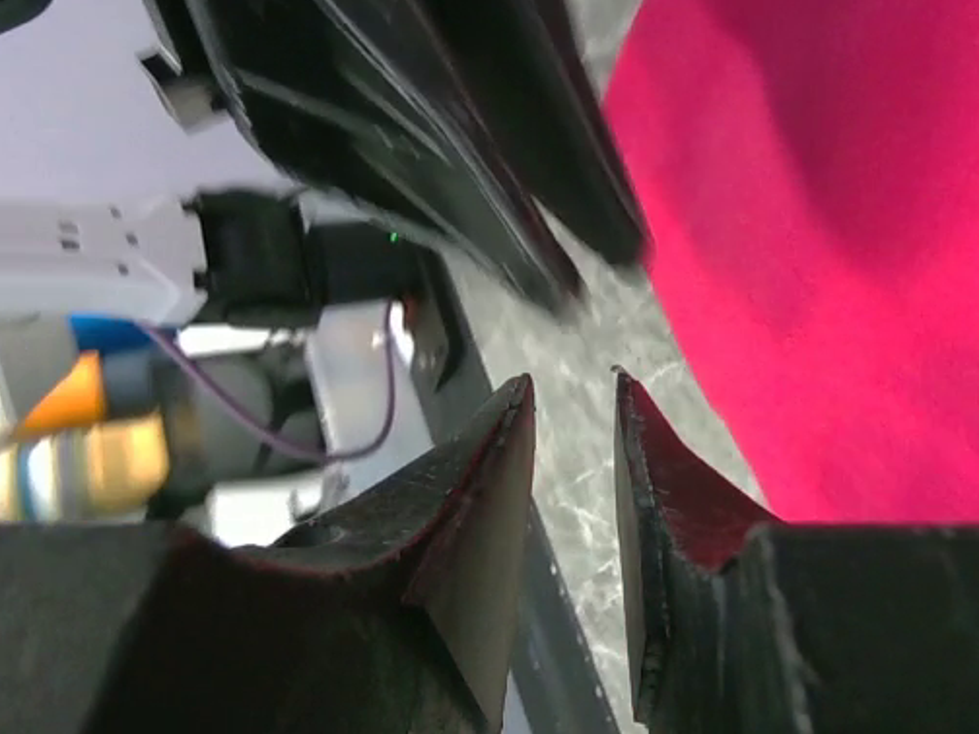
The TCP must translate sideways to align with the pink fabric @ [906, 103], by 0.07 m to the right.
The camera is separated from the pink fabric by 0.16 m.
